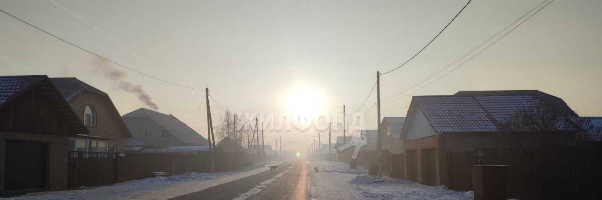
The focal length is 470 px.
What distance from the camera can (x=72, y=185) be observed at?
24375 millimetres

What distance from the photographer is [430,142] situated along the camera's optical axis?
25750mm

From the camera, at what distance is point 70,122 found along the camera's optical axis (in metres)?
24.1

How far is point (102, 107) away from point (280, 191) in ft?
73.0

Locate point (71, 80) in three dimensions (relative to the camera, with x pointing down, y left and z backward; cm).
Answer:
(-144, 1739, -3522)

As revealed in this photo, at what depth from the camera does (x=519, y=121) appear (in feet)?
71.9

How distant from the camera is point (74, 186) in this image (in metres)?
24.5

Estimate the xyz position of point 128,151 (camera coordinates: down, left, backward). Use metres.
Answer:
(6.49, 21.78, -58.62)

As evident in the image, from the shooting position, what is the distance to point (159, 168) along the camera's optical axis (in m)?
35.9

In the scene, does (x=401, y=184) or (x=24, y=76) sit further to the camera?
(x=401, y=184)

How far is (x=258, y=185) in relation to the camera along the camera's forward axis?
25.7 metres

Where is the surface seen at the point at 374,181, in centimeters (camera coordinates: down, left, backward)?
(515, -462, -2920)

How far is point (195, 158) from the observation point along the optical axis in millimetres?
44656

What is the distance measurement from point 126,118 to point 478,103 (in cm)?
5798

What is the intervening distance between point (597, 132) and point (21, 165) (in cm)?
2785

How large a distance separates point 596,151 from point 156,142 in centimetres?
6501

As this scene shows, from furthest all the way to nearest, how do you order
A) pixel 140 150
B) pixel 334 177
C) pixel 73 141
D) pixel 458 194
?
pixel 140 150 → pixel 334 177 → pixel 73 141 → pixel 458 194

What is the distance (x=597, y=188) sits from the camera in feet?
38.9

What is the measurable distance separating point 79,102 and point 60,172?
11.5 m

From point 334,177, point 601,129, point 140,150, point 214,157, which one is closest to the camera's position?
point 601,129

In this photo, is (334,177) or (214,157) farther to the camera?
(214,157)

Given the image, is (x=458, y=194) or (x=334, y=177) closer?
(x=458, y=194)

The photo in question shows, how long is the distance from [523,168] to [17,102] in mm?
20364
